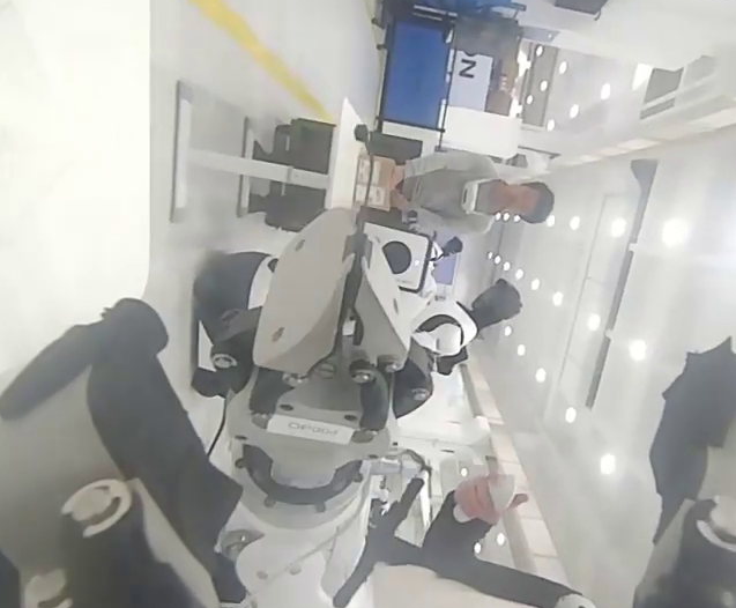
### Less than 7.6 feet from the camera: is that where pixel [325, 87] is? Answer yes or no.
No.

### Depth of pixel [525, 405] from the viewer, in feet? Leave out the unit.
22.3

### What's the camera depth reading for pixel [498, 72], in feet? Leave out the unit.
20.7

